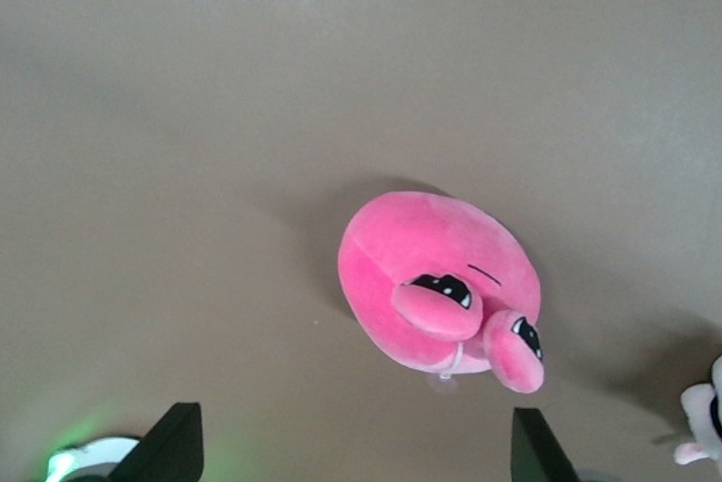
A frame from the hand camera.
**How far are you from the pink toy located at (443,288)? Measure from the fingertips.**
roughly 21.4 centimeters

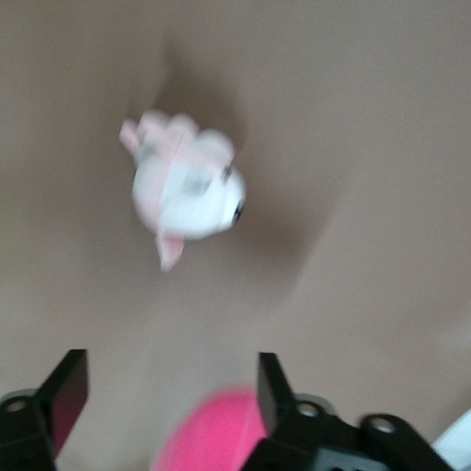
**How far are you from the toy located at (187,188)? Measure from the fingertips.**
roughly 24.6 centimeters

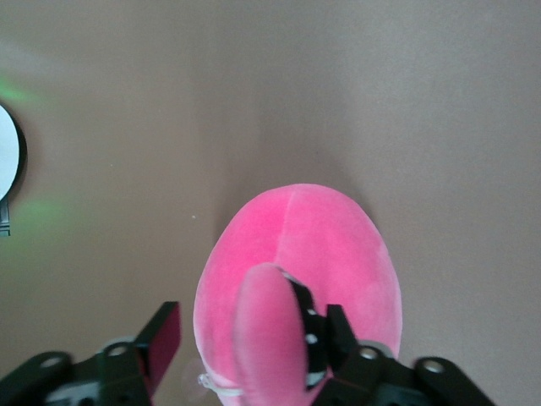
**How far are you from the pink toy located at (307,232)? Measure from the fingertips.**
roughly 7.0 centimeters

